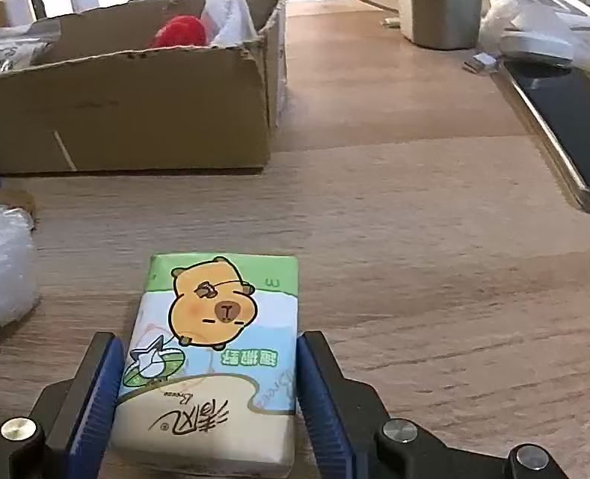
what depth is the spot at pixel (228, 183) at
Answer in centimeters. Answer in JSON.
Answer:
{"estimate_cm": 22.7}
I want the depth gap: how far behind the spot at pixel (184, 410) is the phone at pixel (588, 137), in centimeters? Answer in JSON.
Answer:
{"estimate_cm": 12.9}
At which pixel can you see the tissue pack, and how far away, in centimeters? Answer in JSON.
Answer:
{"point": [214, 353], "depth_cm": 11.4}
